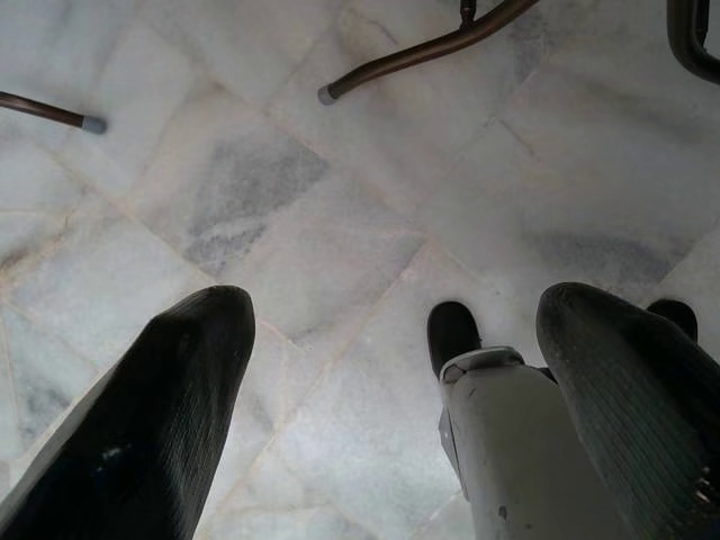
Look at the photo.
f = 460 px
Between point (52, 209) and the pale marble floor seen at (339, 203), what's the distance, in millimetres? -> roughly 477 millimetres
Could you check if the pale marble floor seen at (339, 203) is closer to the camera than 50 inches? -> Yep.
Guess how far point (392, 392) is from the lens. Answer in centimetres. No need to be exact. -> Somewhere near 66 centimetres.
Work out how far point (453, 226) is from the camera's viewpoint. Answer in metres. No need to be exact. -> Approximately 0.66 metres.
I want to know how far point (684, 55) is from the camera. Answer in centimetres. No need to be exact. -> About 46 centimetres.
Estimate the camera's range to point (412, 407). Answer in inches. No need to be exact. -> About 26 inches.
